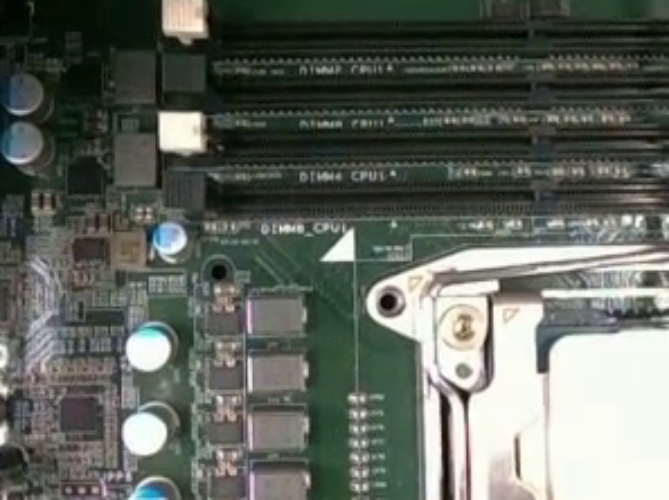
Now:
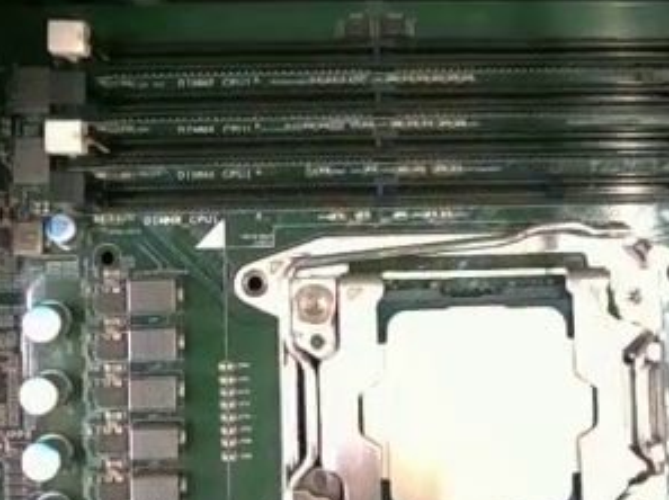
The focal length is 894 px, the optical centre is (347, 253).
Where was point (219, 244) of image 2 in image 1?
[348, 257]
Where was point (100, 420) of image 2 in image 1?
[211, 460]
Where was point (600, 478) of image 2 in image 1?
out of view
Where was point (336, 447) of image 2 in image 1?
[489, 493]
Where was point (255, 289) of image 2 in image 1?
[389, 309]
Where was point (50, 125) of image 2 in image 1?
[165, 117]
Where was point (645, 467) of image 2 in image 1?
out of view
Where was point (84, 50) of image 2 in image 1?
[203, 30]
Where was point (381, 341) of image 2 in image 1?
[541, 370]
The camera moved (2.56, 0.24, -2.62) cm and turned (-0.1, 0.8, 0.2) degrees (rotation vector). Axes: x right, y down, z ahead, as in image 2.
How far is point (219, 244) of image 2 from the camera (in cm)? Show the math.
Match in image 1: (348, 257)
Lens distortion: small
With the camera's turn undone = (348, 257) rotated by (0.1, -0.8, -0.2) degrees = (336, 255)
Disparity in x = 336 - 219 = 117 px
Pixels from centre = 336 - 347 = -11 px
Depth = (focal length × move right - pixels from centre × move ahead) / disparity = (894 × 2.56 - (-11) × (-2.62)) / 117 = (2288.64 - 28.82) / 117 = 2259.82 / 117 = 19.3 cm
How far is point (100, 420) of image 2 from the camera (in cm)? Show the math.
Match in image 1: (211, 460)
Lens distortion: small
With the camera's turn undone = (211, 460) rotated by (0.1, -0.8, -0.2) degrees = (199, 459)
Disparity in x = 199 - 100 = 99 px
Pixels from centre = 199 - 347 = -148 px
Depth = (focal length × move right - pixels from centre × move ahead) / disparity = (894 × 2.56 - (-148) × (-2.62)) / 99 = (2288.64 - 387.76) / 99 = 1900.88 / 99 = 19.2 cm
